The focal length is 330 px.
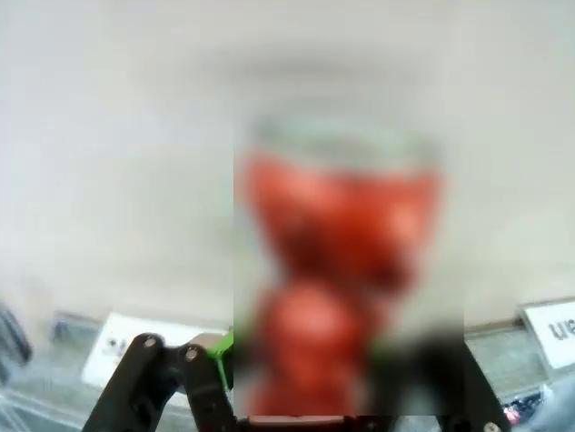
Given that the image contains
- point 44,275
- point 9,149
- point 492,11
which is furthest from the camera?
point 44,275

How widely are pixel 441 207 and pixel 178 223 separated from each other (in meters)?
0.198

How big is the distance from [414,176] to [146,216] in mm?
200

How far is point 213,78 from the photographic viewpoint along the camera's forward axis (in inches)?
8.05

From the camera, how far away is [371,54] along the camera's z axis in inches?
7.80

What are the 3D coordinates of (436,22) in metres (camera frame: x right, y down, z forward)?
(0.105, -0.138, 0.189)

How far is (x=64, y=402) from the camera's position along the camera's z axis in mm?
180

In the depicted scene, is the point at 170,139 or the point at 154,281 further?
the point at 154,281

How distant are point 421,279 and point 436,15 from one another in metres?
0.201

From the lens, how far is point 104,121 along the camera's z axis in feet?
0.697

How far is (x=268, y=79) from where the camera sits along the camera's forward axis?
20.5 cm

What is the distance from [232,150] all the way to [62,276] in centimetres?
20.2

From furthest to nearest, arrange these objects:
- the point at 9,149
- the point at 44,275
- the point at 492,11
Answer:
the point at 44,275, the point at 9,149, the point at 492,11

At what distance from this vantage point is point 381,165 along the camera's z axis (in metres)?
0.219

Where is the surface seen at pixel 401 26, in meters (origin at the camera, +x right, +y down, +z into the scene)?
(0.078, -0.130, 0.191)

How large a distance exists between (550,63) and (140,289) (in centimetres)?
39.9

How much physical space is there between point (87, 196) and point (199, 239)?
3.95 inches

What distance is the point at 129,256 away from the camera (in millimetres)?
245

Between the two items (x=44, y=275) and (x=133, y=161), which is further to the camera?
(x=44, y=275)

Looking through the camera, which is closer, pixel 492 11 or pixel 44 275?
pixel 492 11

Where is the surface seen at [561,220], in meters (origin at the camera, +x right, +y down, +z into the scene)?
(0.255, 0.003, 0.230)

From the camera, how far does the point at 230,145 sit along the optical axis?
21.8 cm

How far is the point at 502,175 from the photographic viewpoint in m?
0.221
